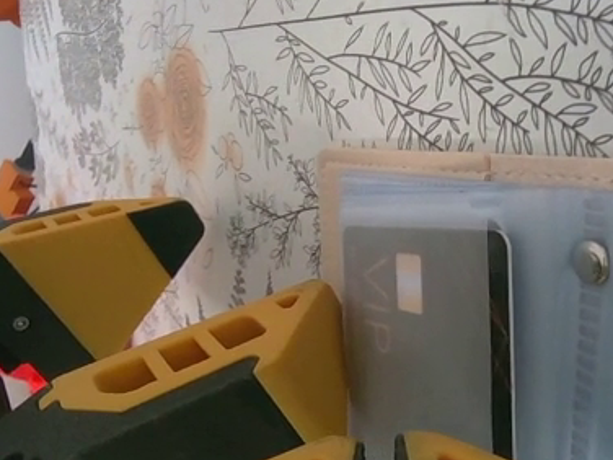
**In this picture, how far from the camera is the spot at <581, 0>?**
9.4cm

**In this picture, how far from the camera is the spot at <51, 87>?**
46.5cm

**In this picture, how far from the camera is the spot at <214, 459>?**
11.7cm

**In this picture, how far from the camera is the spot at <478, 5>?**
11.2cm

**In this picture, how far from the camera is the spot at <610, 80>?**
9.1cm

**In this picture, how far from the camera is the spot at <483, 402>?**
12.0cm

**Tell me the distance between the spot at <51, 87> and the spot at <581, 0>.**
43.4cm

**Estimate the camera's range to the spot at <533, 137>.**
10.5cm

